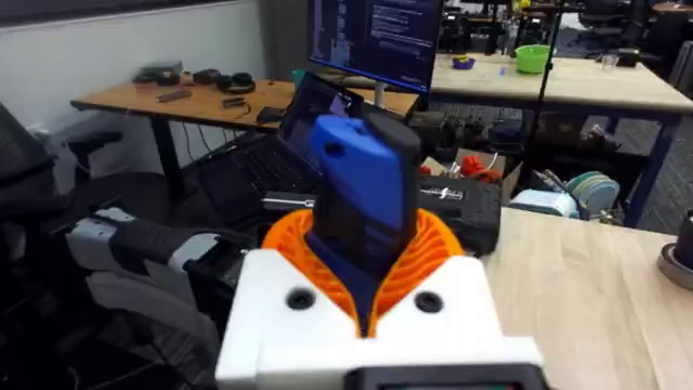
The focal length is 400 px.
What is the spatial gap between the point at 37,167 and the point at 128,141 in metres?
1.45

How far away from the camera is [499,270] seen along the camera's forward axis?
0.67 m

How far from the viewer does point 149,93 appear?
1.94 m

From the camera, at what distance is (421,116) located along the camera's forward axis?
9.674 ft

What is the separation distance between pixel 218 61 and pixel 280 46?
25.78 inches

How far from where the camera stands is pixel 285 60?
336.9 cm

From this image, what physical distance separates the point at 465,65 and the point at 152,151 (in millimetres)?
2020

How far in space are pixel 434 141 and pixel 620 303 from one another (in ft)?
7.52

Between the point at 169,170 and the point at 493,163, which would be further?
the point at 169,170

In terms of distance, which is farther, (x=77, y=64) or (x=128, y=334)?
(x=77, y=64)

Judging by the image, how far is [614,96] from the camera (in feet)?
6.25

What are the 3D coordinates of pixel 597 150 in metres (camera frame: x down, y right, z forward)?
(-0.205, 1.276, 2.053)

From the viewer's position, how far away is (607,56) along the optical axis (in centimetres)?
243.8

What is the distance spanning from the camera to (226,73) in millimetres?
2959

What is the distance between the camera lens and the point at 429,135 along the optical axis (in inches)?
110.65

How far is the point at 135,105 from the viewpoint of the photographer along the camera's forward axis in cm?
176.9

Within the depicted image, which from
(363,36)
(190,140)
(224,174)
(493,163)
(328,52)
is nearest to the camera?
(224,174)

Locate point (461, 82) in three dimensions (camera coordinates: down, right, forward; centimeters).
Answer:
(-57.1, 59.2, 212.2)

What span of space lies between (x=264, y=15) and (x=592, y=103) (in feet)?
8.40

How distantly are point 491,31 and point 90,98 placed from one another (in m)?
4.42

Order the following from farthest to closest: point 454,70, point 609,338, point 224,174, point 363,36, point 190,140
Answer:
point 190,140, point 454,70, point 363,36, point 224,174, point 609,338

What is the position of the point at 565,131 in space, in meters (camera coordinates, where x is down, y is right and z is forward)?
(-0.354, 1.314, 2.425)
